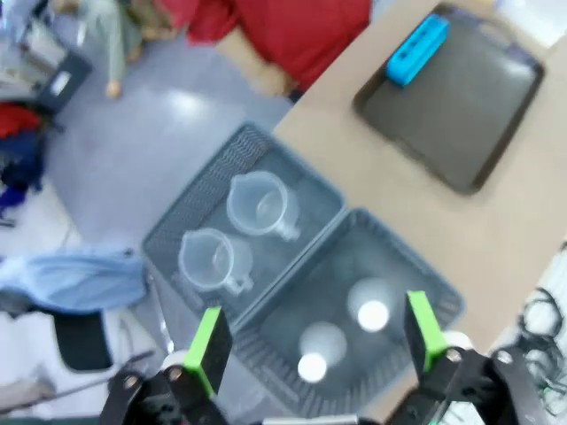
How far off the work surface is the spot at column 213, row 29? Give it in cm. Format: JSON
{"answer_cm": 12.8}
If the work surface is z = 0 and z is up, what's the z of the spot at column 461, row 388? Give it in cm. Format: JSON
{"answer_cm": 48.2}
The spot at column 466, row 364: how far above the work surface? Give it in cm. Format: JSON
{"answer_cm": 47.9}
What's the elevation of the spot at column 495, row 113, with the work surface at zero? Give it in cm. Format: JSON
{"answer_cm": 0.0}
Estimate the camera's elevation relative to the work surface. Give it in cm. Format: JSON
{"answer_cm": 57.7}
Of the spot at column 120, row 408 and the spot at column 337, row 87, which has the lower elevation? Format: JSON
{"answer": "spot at column 337, row 87"}
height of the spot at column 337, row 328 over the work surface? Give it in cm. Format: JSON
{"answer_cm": 1.6}
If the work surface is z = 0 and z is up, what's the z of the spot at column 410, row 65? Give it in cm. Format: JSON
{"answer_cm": 5.6}
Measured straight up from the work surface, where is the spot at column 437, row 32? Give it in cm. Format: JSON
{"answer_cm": 5.8}
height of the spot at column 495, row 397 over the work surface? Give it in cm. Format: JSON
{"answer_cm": 48.5}
